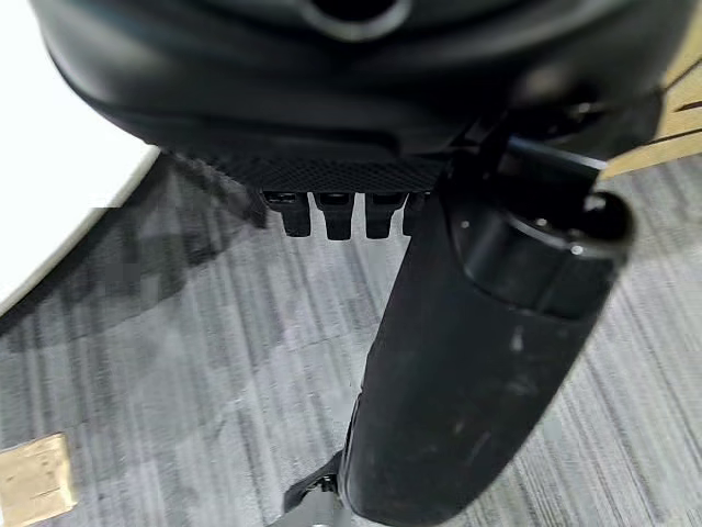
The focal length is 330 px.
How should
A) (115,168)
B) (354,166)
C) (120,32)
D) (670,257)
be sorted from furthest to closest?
1. (670,257)
2. (115,168)
3. (354,166)
4. (120,32)

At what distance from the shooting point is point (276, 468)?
1.805ft

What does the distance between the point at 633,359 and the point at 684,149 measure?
0.488 m

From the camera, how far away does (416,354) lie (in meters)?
0.073

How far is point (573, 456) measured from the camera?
58.9cm

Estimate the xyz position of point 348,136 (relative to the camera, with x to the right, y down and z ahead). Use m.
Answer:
(-0.004, -0.025, 0.060)

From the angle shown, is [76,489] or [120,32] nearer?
[120,32]

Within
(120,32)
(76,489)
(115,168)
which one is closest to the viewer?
(120,32)

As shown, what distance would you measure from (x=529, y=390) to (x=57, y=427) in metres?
0.753

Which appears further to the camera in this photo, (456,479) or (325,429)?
(325,429)

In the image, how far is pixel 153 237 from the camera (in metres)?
0.639

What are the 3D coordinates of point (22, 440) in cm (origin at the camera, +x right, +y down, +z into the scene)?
(-56.1, 26.7, 52.7)

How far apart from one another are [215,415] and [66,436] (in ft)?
0.772

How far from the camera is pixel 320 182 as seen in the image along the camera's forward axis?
0.285ft

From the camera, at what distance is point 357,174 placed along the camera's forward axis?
80mm

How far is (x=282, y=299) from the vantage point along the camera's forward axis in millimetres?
627

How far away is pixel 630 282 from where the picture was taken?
27.53 inches

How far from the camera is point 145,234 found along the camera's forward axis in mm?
640

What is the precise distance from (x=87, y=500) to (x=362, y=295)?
547mm

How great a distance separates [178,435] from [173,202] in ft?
1.409

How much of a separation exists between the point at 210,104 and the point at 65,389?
0.728 metres

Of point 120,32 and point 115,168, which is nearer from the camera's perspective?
point 120,32

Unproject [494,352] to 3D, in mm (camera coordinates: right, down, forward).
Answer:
(23, 14, 61)
